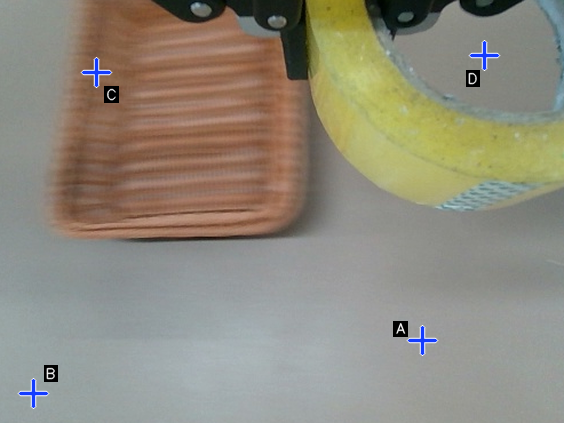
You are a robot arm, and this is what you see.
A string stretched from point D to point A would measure twenty-nine centimetres.
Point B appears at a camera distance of forty-six centimetres.
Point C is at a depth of forty-nine centimetres.
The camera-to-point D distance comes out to forty-four centimetres.
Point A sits thirty-nine centimetres from the camera.
